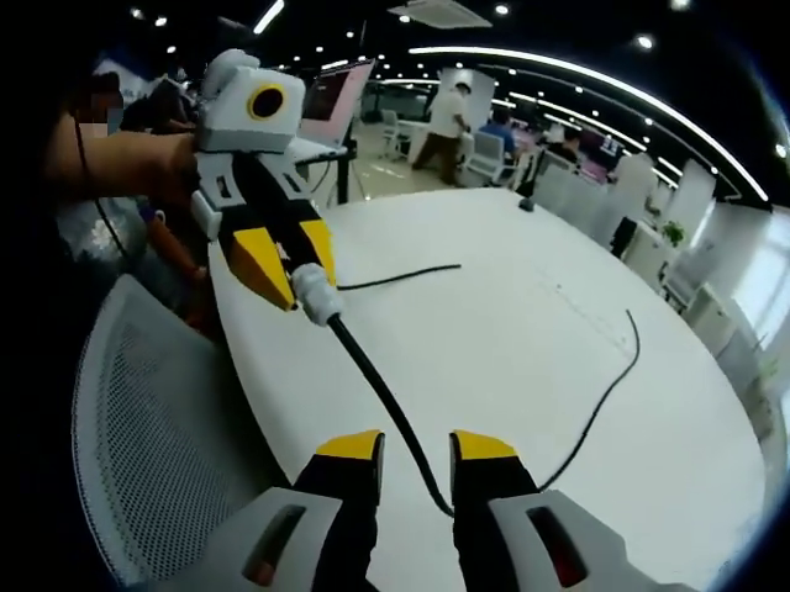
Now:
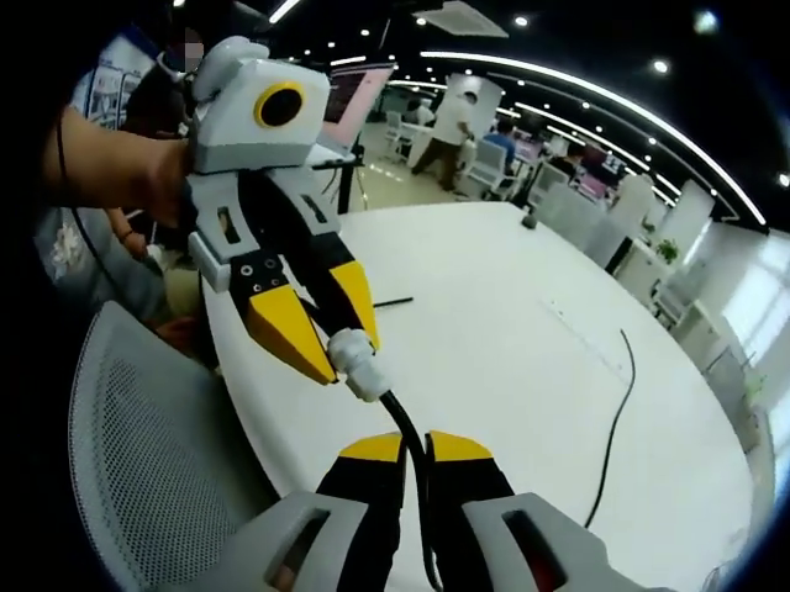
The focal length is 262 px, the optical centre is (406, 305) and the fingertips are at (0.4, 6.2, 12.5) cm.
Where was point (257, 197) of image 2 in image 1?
[247, 172]
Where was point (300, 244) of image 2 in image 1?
[278, 205]
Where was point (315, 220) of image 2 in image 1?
[291, 190]
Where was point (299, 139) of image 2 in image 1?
[281, 129]
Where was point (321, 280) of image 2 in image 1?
[292, 232]
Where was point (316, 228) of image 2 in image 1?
[292, 195]
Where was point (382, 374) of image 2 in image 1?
[332, 296]
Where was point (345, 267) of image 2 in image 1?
[312, 222]
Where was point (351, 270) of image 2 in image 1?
[316, 225]
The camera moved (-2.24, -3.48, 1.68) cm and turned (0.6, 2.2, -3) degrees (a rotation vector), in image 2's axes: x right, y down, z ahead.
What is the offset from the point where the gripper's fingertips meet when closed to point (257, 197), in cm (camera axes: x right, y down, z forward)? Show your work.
In image 1: (247, 172)
Lens distortion: too large to triangulate
Estimated depth ≈ 13.8 cm
Right of the camera ≈ -9.6 cm
Down from the camera ≈ -6.9 cm
From the fingertips = (right, down, depth) - fingertips = (-9.6, -6.9, 13.8) - (0.4, 6.2, 12.5) = (-10.0, -13.1, 1.3) cm
Is that point where the fingertips would close? no
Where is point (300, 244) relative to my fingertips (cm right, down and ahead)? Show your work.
In image 1: (278, 205)
Lens distortion: too large to triangulate
Estimated depth ≈ 13.8 cm
Right of the camera ≈ -6.0 cm
Down from the camera ≈ -3.5 cm
From the fingertips = (right, down, depth) - fingertips = (-6.0, -3.5, 13.8) - (0.4, 6.2, 12.5) = (-6.4, -9.7, 1.3) cm
Is that point where the fingertips would close? no
